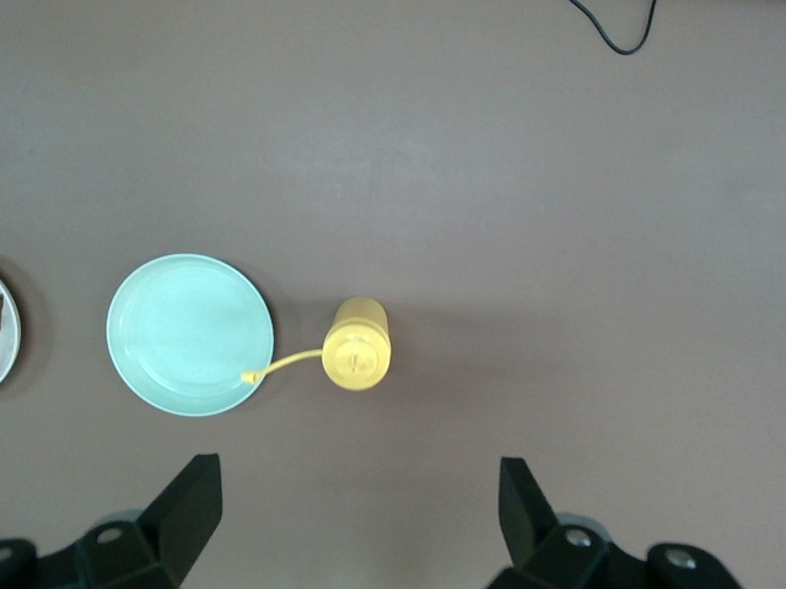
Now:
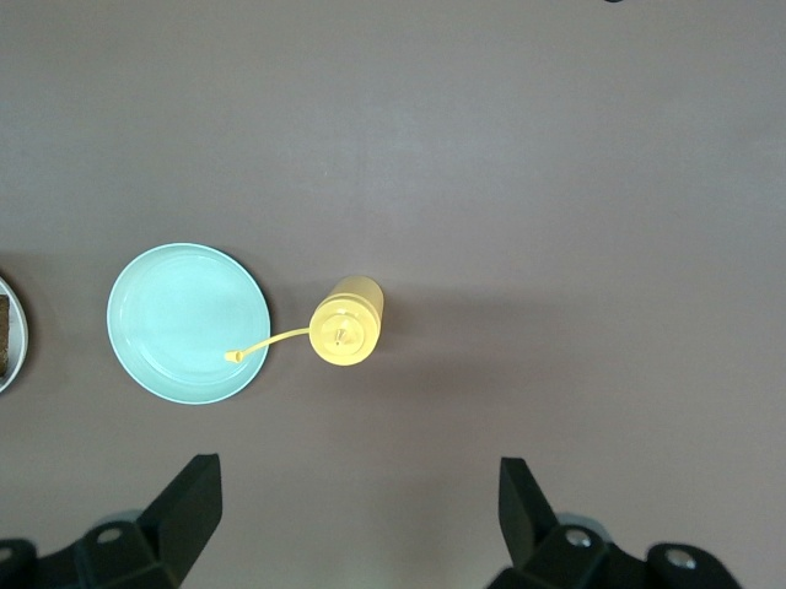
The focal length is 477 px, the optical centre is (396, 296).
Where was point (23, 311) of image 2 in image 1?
[18, 312]
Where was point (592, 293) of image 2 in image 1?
[588, 326]
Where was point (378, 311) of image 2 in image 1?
[388, 334]
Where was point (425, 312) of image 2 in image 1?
[427, 335]
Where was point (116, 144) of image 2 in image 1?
[128, 150]
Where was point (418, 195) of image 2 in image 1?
[427, 222]
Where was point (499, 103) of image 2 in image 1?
[511, 139]
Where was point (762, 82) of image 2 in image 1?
[754, 138]
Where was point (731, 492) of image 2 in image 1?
[706, 521]
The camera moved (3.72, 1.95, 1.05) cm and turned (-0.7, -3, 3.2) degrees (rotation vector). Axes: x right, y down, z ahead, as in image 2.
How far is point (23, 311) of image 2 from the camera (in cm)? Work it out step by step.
In image 1: (18, 312)
Lens distortion: small
Corrected for the turn = (18, 312) rotated by (0.7, 3, -3.2) degrees = (59, 325)
Parallax in x = 59 - 23 = 36 px
Pixels from centre = 59 - 396 = -337 px
Depth = (focal length · move right - pixels from centre · move ahead) / parallax = (477 · 3.72 - (-337) · 1.05) / 36 = (1774.44 - (-353.85)) / 36 = 2128.29 / 36 = 59.1 cm
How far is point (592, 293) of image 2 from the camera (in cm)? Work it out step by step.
In image 1: (588, 326)
Lens distortion: small
Corrected for the turn = (588, 326) rotated by (0.7, 3, -3.2) degrees = (619, 309)
Parallax in x = 619 - 592 = 27 px
Pixels from centre = 619 - 396 = 223 px
Depth = (focal length · move right - pixels from centre · move ahead) / parallax = (477 · 3.72 - 223 · 1.05) / 27 = (1774.44 - 234.15) / 27 = 1540.29 / 27 = 57.0 cm
